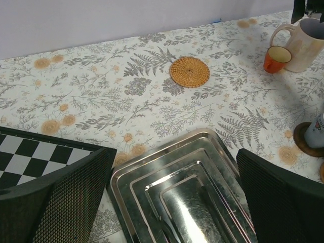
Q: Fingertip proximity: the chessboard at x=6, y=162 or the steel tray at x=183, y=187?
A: The steel tray.
